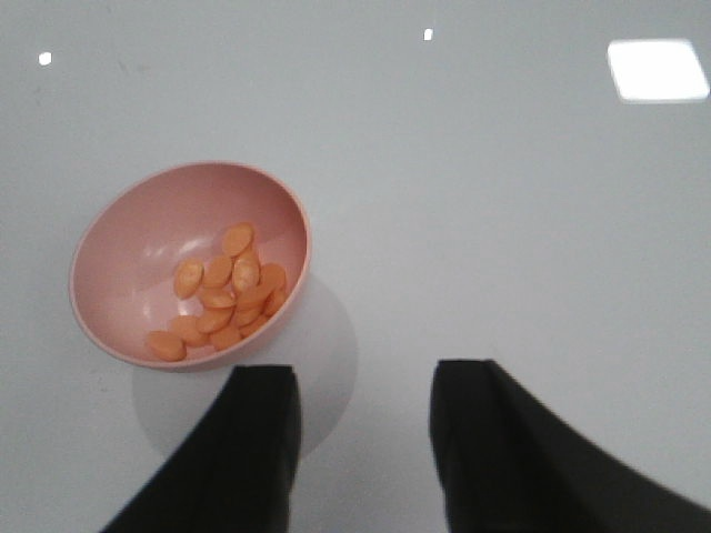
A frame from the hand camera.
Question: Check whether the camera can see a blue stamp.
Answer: No.

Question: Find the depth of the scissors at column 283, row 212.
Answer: No scissors visible.

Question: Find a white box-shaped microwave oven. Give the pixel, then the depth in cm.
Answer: No white box-shaped microwave oven visible.

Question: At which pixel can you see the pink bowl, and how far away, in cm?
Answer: column 139, row 250, 35.9 cm

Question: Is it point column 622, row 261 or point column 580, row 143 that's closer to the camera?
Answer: Point column 622, row 261.

